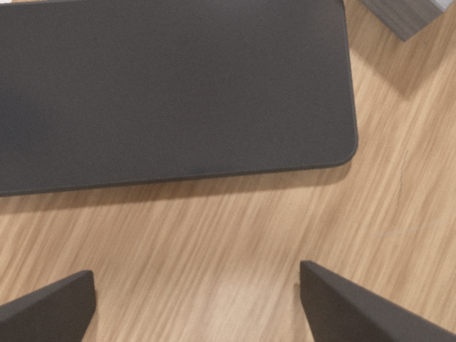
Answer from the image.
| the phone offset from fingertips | Left: 0.4 inches / up: 2.8 inches / forward: 0.4 inches |
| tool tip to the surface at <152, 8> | 4.1 inches |
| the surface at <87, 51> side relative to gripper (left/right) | Left |
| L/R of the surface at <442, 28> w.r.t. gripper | Right |
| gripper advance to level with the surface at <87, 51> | 0.5 inches |
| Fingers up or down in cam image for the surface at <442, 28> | Up |
